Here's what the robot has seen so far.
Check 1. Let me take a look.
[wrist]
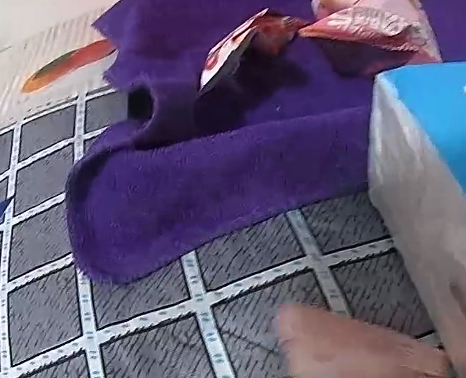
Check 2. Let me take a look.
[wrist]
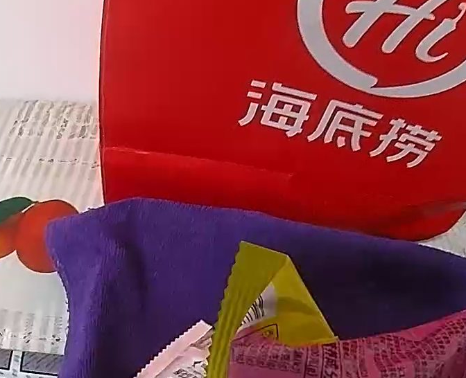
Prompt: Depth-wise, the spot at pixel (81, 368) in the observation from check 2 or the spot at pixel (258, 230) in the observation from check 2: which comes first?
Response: In the comparison between the spot at pixel (81, 368) in the observation from check 2 and the spot at pixel (258, 230) in the observation from check 2, the closer to the camera is the spot at pixel (81, 368) in the observation from check 2.

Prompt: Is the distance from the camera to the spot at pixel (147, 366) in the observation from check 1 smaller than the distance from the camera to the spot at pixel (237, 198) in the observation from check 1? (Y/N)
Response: Y

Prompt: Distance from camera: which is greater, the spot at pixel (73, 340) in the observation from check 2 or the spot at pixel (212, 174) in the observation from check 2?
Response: Measured from the camera, the farther of the spot at pixel (73, 340) in the observation from check 2 and the spot at pixel (212, 174) in the observation from check 2 is the spot at pixel (212, 174) in the observation from check 2.

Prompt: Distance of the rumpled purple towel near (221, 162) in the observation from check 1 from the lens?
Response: From the lens, the rumpled purple towel near (221, 162) in the observation from check 1 is about 141 millimetres away.

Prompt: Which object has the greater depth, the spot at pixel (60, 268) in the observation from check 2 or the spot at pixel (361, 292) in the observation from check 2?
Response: Seen from the camera, of the spot at pixel (60, 268) in the observation from check 2 and the spot at pixel (361, 292) in the observation from check 2 the further one is the spot at pixel (361, 292) in the observation from check 2.

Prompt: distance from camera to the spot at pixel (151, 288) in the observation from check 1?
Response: The distance between the lens and the spot at pixel (151, 288) in the observation from check 1 is 149 millimetres.

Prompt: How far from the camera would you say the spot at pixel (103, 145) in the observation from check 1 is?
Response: The camera is separated from the spot at pixel (103, 145) in the observation from check 1 by 142 millimetres.

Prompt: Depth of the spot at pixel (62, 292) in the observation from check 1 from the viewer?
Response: The distance from the camera to the spot at pixel (62, 292) in the observation from check 1 is 155 millimetres.

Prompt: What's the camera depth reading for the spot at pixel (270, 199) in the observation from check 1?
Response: From the look of it, the spot at pixel (270, 199) in the observation from check 1 is 153 millimetres from the camera.

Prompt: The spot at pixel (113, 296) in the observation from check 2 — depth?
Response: From the look of it, the spot at pixel (113, 296) in the observation from check 2 is 176 millimetres from the camera.

